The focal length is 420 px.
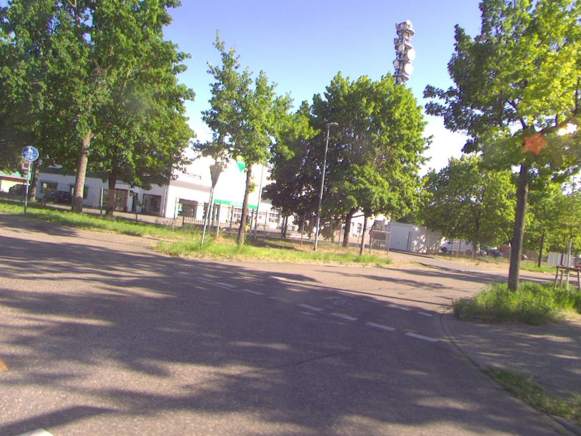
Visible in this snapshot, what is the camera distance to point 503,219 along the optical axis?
3734 cm

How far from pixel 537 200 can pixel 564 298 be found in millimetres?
35634

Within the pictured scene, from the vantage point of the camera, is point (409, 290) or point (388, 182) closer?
point (409, 290)

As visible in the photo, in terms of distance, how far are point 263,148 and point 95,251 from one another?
6.65 meters

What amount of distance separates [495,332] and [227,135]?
39.5ft

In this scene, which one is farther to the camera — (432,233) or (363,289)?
(432,233)

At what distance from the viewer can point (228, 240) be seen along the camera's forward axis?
20.8 meters

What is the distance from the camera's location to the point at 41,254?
10.9 m

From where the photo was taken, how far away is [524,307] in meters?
8.69

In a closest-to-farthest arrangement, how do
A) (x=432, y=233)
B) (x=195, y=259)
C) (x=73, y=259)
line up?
1. (x=73, y=259)
2. (x=195, y=259)
3. (x=432, y=233)

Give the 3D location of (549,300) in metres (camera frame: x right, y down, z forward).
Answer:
(6.60, 2.02, 10.22)

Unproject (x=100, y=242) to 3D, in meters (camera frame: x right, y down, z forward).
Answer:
(-6.45, 0.81, 14.83)

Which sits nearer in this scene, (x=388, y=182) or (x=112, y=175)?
(x=388, y=182)

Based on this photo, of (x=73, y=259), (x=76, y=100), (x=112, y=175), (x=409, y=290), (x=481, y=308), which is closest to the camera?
(x=481, y=308)

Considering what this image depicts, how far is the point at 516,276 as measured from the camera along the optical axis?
10.5 m

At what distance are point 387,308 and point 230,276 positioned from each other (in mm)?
3982

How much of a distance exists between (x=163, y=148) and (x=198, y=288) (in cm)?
1921

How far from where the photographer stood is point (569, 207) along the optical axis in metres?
14.4

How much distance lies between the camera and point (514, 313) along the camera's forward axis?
8.71m

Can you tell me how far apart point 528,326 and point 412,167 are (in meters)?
18.8

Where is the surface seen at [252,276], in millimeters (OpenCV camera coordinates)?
(-987, 1478, 11146)

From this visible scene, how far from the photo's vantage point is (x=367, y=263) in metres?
20.6

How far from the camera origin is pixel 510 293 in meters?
9.37
